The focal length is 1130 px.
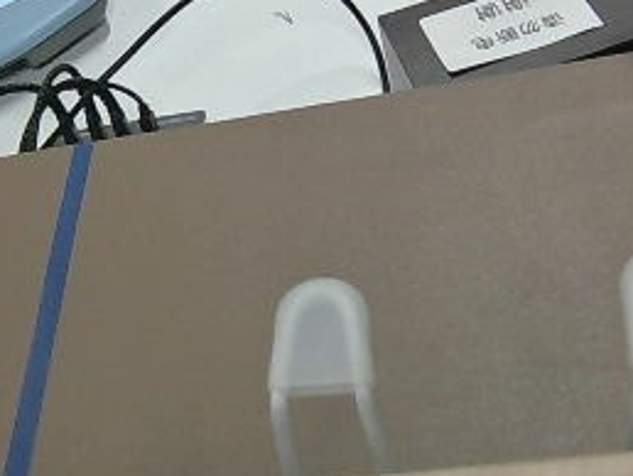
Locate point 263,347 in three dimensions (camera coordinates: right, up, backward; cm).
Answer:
(-2.0, -4.1, -42.4)

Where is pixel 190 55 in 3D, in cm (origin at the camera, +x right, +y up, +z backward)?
(-8.1, 11.7, -72.1)

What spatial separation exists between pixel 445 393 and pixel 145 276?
136 millimetres

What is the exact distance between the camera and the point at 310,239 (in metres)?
0.455

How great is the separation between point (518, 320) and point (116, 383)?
150 mm

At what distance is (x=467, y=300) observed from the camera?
0.420 meters

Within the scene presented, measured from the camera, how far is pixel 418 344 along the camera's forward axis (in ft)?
1.348

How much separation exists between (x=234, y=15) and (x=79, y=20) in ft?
0.334

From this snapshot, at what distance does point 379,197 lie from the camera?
462 mm

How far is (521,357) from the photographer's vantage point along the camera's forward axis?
399 mm

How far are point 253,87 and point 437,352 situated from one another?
0.320 m

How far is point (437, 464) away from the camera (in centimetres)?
37.7

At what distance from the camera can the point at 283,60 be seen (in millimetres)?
698

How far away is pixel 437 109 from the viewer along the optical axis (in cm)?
49.0

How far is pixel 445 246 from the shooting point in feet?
1.439

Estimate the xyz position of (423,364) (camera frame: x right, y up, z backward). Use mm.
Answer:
(37, -44, -405)

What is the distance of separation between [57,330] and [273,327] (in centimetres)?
8.9
